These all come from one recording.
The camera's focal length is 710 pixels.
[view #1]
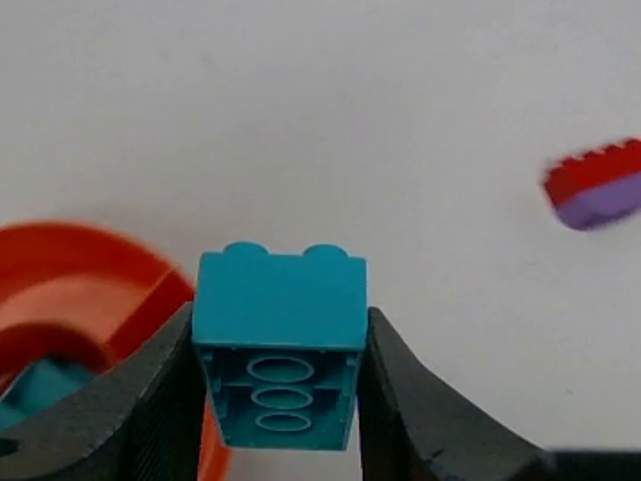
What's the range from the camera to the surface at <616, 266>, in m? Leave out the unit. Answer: 0.435
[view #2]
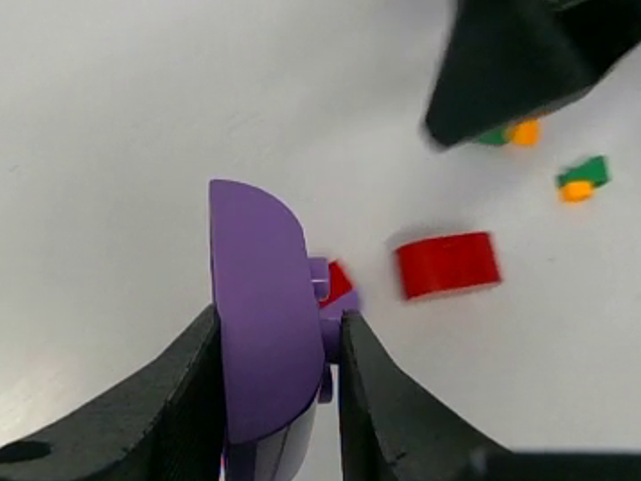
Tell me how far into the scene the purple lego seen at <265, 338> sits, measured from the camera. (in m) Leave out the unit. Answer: 0.131
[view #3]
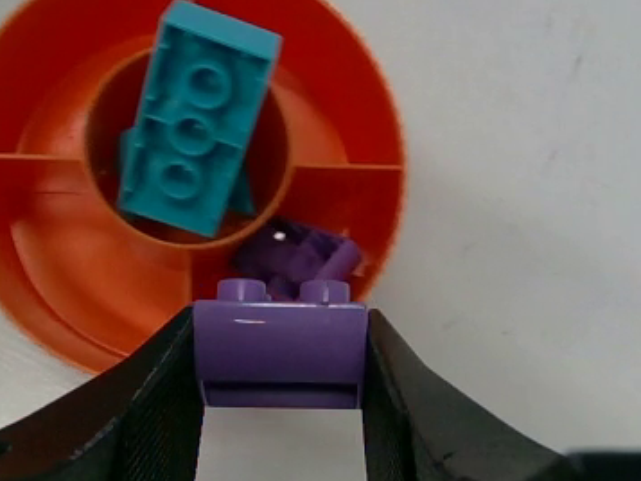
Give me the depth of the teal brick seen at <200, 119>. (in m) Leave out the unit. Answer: 0.199
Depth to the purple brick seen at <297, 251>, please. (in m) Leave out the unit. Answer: 0.257
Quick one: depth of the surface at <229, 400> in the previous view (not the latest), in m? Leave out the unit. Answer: 0.123
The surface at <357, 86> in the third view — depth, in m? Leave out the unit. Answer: 0.261
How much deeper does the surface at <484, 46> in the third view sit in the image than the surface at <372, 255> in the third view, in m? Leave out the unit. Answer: 0.119
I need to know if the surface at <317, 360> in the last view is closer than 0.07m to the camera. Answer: No.
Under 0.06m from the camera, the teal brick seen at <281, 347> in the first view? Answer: No.
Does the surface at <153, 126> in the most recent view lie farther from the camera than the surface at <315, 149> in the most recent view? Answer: No.
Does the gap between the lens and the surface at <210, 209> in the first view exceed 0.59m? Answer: No.
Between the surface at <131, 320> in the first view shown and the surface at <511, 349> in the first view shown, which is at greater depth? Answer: surface at <511, 349> in the first view shown
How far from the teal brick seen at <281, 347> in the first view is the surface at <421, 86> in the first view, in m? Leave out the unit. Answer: 0.354
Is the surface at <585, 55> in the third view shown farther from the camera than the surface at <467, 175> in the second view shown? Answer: No.
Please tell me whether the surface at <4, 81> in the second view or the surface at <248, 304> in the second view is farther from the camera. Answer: surface at <4, 81> in the second view
